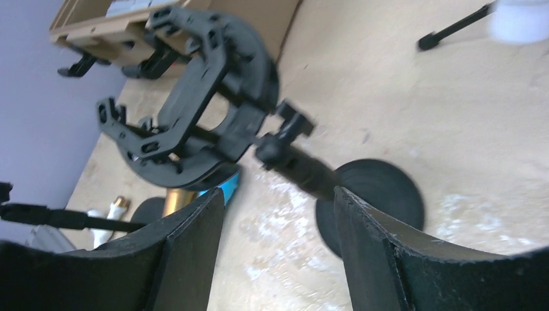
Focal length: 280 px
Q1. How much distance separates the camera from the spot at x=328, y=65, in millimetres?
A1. 379 mm.

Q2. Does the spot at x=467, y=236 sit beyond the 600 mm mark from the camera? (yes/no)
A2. no

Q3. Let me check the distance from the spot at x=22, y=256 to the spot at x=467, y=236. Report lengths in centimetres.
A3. I get 28.6 cm.

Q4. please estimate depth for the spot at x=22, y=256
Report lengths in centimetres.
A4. It's roughly 3.7 cm from the lens.

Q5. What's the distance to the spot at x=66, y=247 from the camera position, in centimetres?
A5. Maybe 58.3 cm.

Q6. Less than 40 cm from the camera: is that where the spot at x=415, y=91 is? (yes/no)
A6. yes

